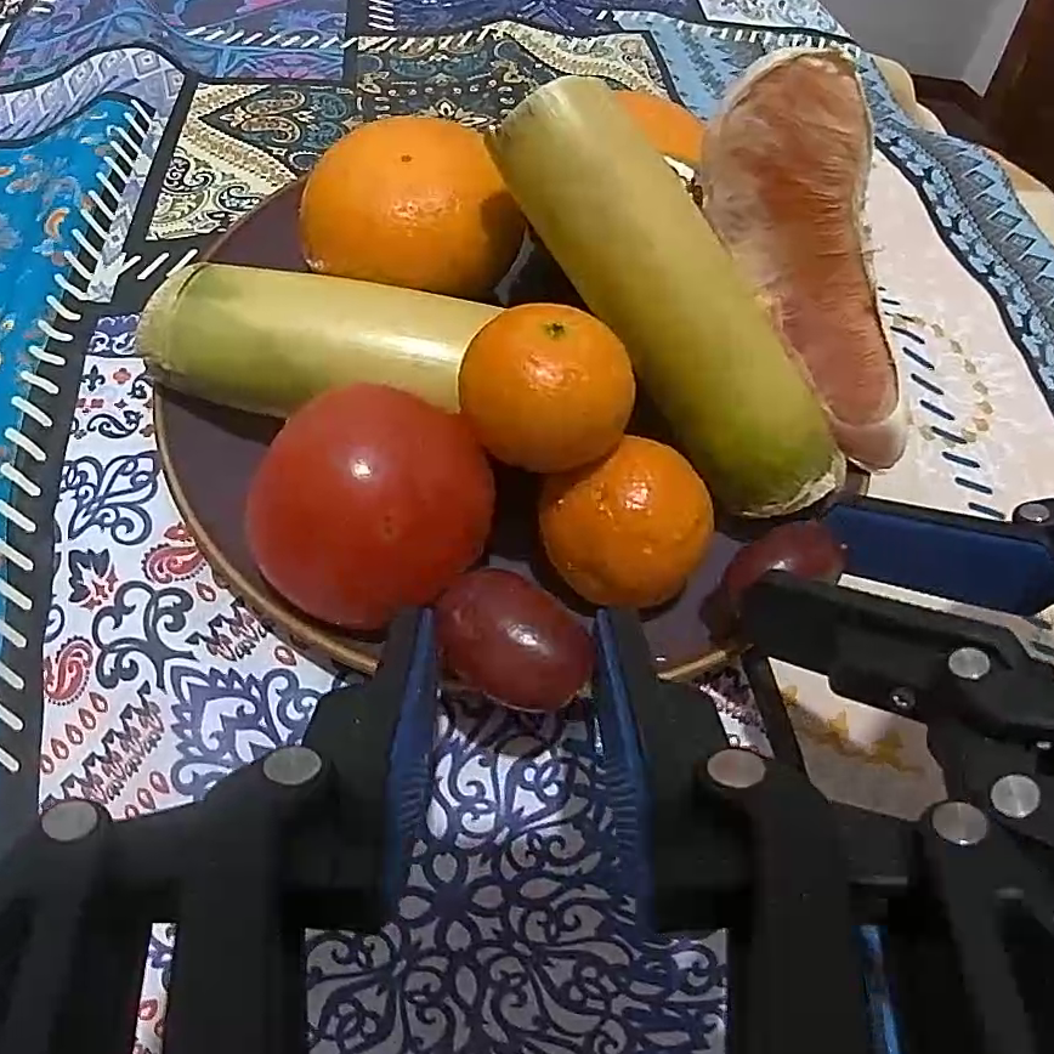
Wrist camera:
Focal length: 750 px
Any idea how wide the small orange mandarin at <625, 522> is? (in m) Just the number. 0.035
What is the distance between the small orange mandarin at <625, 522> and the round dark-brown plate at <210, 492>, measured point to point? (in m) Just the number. 0.092
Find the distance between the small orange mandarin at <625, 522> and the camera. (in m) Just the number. 0.145
